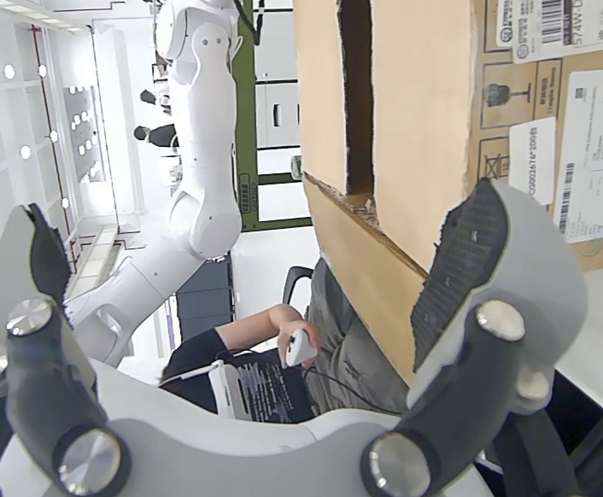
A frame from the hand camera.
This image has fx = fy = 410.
Would the box at x=412, y=6 be more than 500 millimetres from the camera in this shot? no
how far away is the spot at x=451, y=453 from the camera in this shot 65 millimetres
Say the depth of the spot at x=385, y=165. 308 millimetres
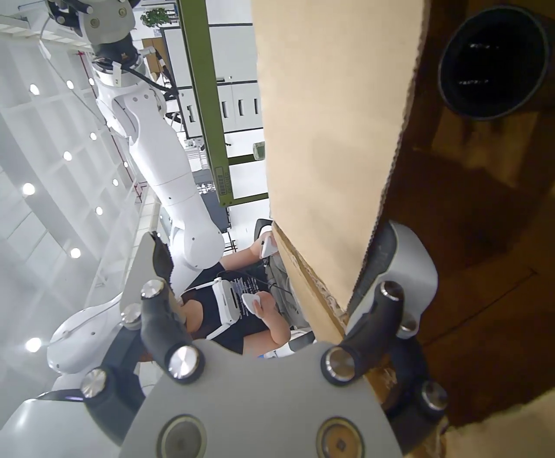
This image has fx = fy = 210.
Would the spot at x=340, y=319 be more than 200 millimetres from the camera in this shot? no
how far away is the spot at x=79, y=88 from the camera in this shot 5169 millimetres
Say the depth of the spot at x=132, y=210. 6263 millimetres
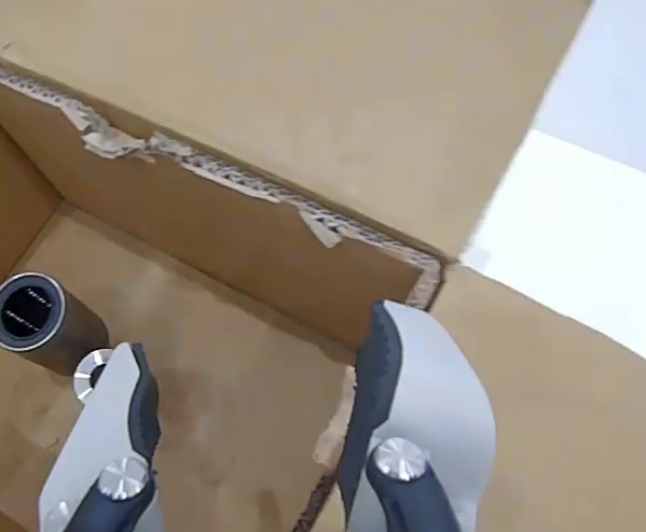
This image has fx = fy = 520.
Would the spot at x=455, y=276 be more than 400 millimetres from the camera in this shot? no
how far away is the spot at x=105, y=164 from the camera in this shot 289 millimetres
Say the depth of the spot at x=572, y=476. 173 millimetres
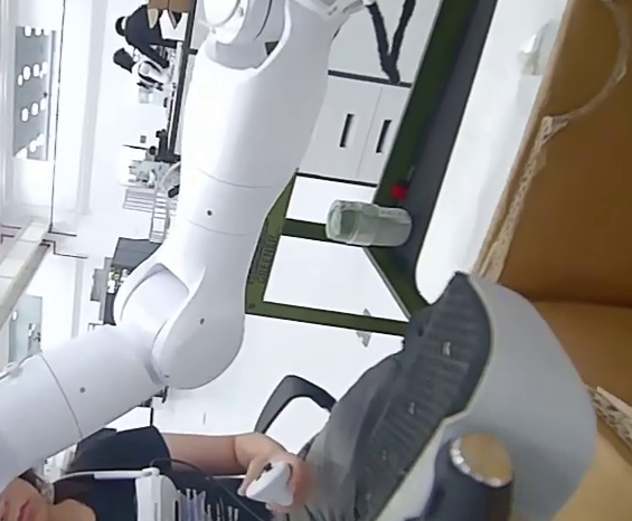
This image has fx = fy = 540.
Would the spot at x=572, y=273 be more than 640 millimetres from the camera in this shot? no
how far away is the spot at x=17, y=88 from the camera in this shot 6425 millimetres
Say the depth of the spot at x=37, y=51. 6335 millimetres
